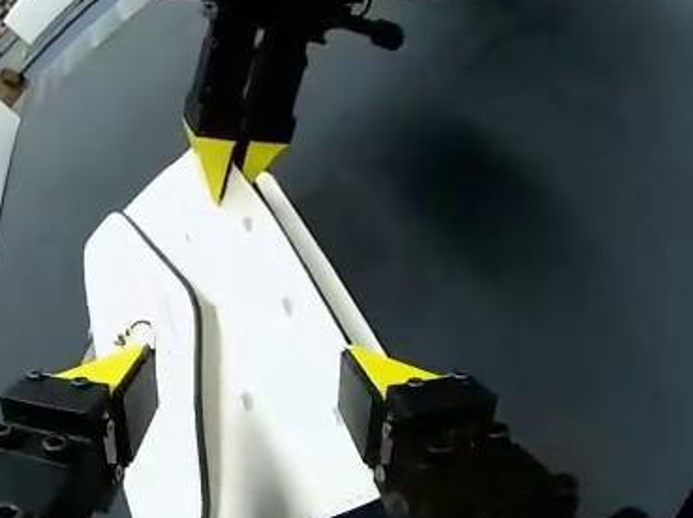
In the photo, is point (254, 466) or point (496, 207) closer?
point (254, 466)

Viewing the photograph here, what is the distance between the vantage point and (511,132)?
0.222m

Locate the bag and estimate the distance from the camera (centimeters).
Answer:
[226, 273], 17.6 centimeters

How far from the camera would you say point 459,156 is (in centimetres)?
22.8

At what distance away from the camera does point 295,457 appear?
5.15 inches

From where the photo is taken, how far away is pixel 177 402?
15.0 centimetres

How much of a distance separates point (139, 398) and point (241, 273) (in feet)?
0.281

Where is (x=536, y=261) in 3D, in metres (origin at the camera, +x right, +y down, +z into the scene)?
(0.099, 0.004, 0.190)

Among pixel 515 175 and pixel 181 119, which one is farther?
pixel 181 119

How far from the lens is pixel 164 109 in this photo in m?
0.351

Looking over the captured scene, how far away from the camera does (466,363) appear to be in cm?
18.3

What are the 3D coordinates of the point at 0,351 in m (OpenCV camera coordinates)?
(-0.342, 0.111, 0.286)

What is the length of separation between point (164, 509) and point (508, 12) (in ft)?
1.278

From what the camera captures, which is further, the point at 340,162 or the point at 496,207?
the point at 340,162

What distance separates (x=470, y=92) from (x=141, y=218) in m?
0.227

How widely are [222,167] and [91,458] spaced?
14.9 centimetres

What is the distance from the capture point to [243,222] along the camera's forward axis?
7.21 inches

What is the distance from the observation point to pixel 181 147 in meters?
0.314
